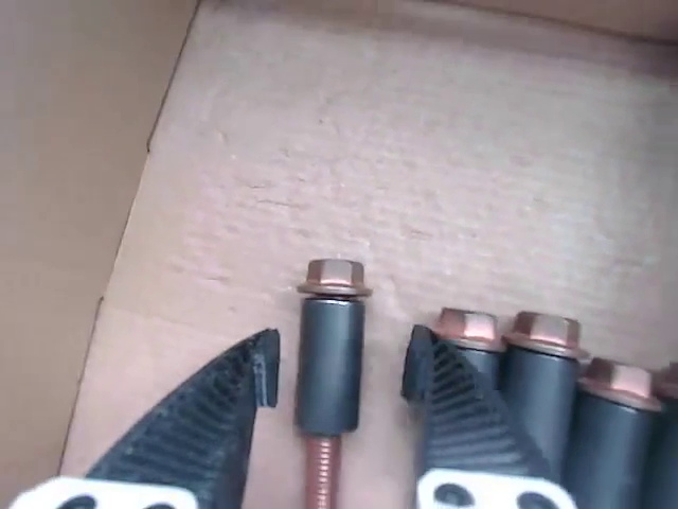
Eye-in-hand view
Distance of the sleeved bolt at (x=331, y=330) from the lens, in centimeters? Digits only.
12.8

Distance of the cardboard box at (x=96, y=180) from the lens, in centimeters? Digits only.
14.5

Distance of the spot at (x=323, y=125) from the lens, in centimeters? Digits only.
15.9

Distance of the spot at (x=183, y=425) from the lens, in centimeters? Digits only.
8.8

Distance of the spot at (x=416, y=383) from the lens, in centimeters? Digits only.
11.4

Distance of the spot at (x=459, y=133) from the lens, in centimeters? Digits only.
15.2

